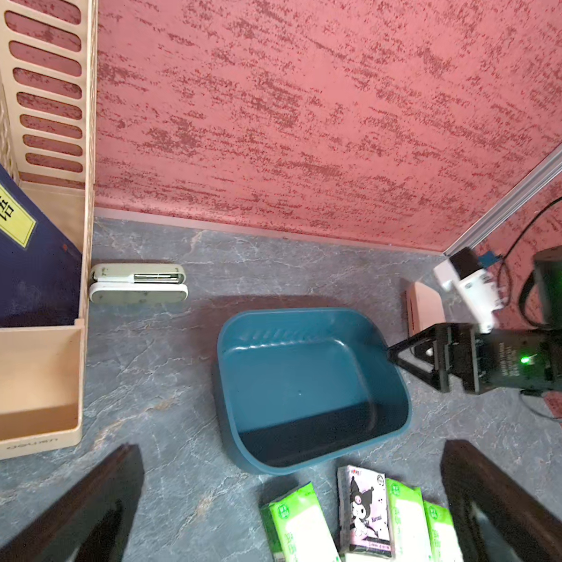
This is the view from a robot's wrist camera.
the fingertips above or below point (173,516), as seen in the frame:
Above.
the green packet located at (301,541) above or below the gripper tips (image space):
Below.
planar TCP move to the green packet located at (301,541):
Right 8 mm, down 251 mm.
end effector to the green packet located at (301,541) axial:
97 mm.
